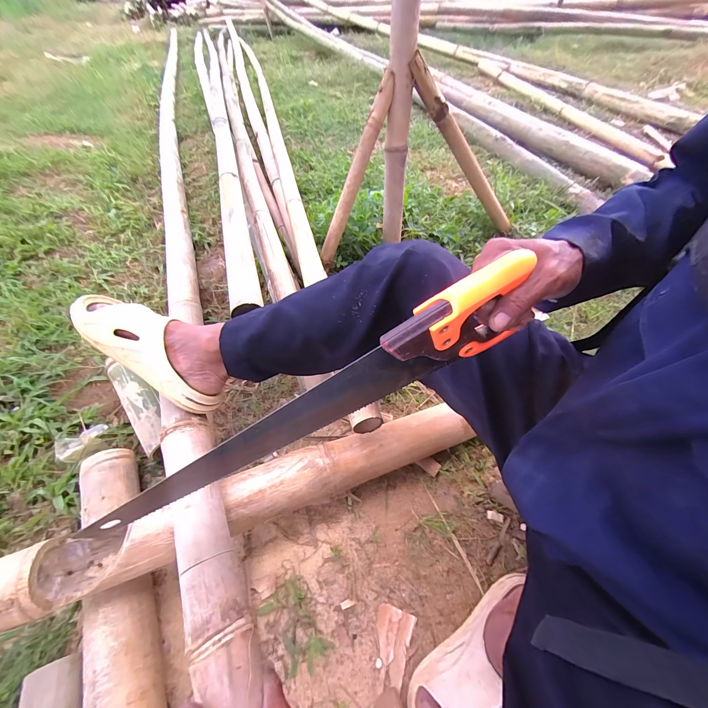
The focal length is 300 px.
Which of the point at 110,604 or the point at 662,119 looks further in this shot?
the point at 662,119

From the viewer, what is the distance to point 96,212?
43.23 inches

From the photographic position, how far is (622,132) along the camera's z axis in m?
1.392

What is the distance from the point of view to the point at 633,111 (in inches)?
56.86

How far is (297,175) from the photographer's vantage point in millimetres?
1218

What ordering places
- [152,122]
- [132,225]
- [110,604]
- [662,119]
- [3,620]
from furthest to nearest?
[152,122], [662,119], [132,225], [110,604], [3,620]

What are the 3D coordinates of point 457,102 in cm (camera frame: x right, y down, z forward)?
(52.8, -128.8, 153.1)

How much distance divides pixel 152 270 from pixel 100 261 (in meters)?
0.160

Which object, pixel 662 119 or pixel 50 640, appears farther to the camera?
pixel 662 119

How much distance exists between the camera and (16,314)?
2.646 ft

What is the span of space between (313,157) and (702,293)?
1438mm

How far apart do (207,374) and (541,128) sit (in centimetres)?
164.5

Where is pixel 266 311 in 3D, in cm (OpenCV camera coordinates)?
(-13.8, -6.7, 47.2)

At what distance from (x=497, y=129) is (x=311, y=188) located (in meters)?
0.882

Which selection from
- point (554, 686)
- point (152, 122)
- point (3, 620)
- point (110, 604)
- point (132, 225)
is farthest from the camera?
point (152, 122)

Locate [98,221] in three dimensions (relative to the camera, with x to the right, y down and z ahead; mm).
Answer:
(-921, -477, 1080)

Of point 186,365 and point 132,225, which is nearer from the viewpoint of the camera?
point 186,365

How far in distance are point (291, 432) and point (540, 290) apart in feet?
0.901

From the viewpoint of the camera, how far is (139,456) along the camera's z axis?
669mm

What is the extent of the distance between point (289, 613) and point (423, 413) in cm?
41.2

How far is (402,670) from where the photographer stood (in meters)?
0.448

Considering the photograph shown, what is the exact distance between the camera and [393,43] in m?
0.572

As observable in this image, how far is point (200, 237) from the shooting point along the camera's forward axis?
3.324ft
